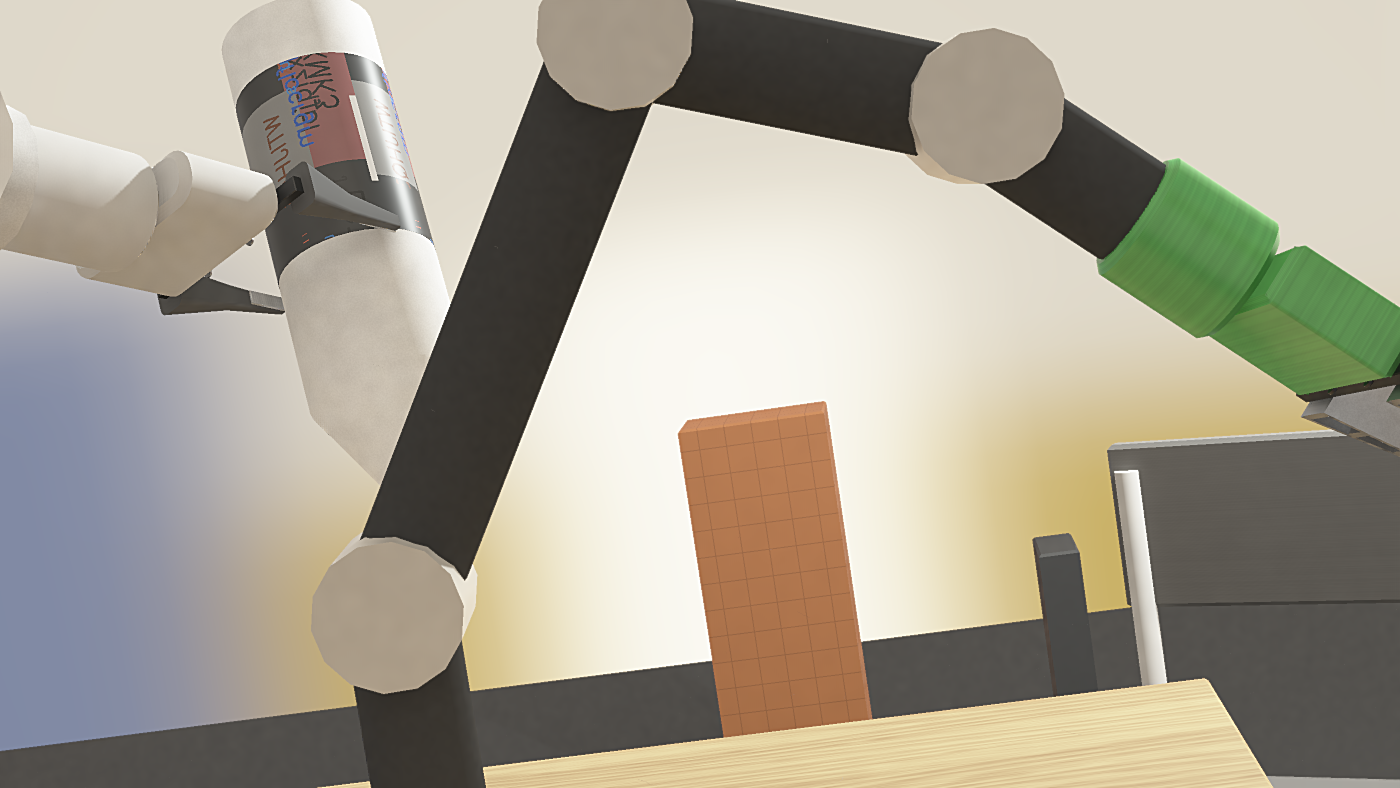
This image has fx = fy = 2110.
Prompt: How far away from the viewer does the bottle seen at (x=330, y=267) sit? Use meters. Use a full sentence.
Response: Along the camera's viewing axis, the bottle seen at (x=330, y=267) is 1.118m out.

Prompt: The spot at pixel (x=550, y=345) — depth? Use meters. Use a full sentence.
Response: Measured from the camera, the spot at pixel (x=550, y=345) is 0.766m away.

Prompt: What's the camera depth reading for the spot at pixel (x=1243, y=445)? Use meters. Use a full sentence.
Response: Relative to the camera, the spot at pixel (x=1243, y=445) sits at a depth of 2.309m.

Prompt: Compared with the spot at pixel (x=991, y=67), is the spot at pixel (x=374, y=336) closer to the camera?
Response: No

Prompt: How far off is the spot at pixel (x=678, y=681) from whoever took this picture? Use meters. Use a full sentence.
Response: The scene depth at the spot at pixel (x=678, y=681) is 5.201m.

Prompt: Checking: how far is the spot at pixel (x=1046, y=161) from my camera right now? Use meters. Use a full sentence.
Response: The z-distance from the camera to the spot at pixel (x=1046, y=161) is 0.762m.

